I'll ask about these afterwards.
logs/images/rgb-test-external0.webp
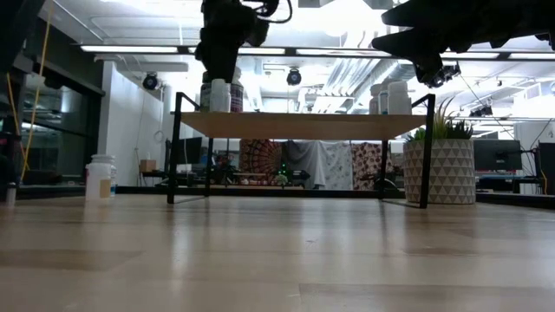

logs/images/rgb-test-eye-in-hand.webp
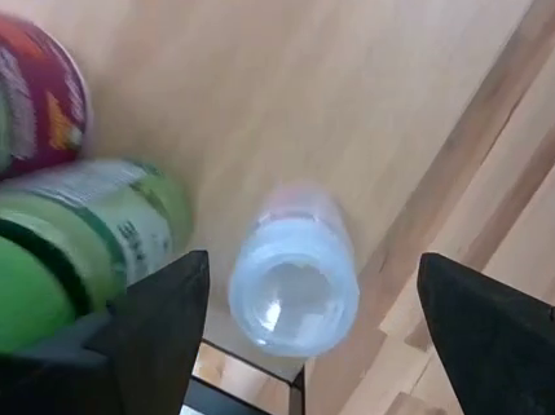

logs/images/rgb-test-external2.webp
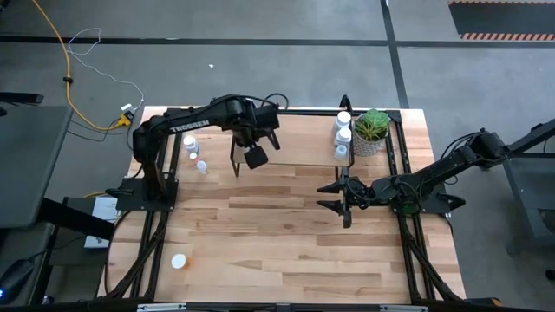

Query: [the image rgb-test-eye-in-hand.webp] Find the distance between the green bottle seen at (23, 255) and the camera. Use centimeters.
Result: 7.7 cm
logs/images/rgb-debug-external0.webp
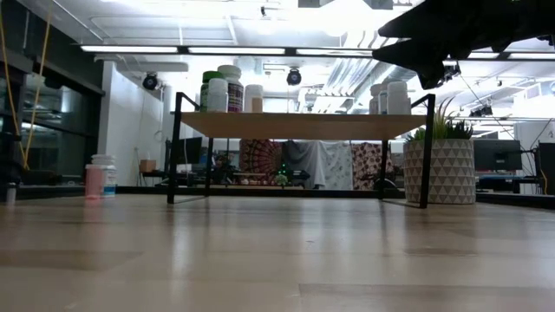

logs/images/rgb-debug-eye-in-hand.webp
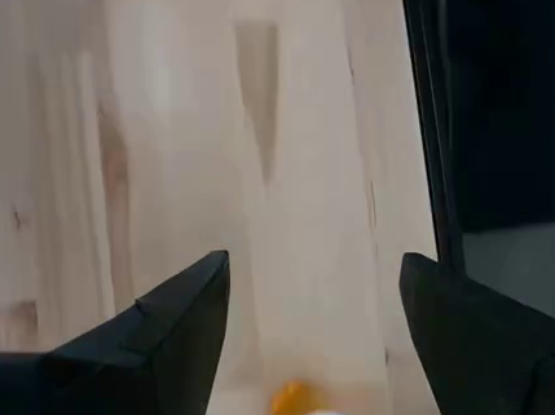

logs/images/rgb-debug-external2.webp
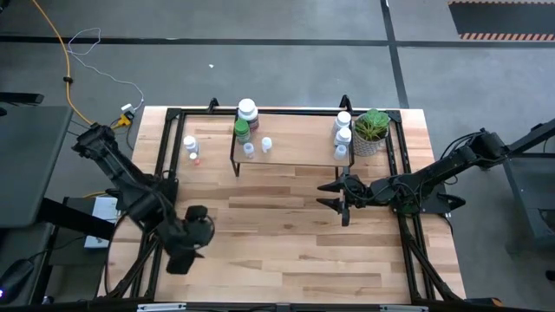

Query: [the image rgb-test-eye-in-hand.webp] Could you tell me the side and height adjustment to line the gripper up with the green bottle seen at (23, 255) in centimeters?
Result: left 5.9 cm / up 1.9 cm
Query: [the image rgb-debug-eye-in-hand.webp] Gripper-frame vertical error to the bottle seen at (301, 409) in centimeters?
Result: down 17.2 cm
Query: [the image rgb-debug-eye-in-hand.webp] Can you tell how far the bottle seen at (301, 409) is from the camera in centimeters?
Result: 28.0 cm
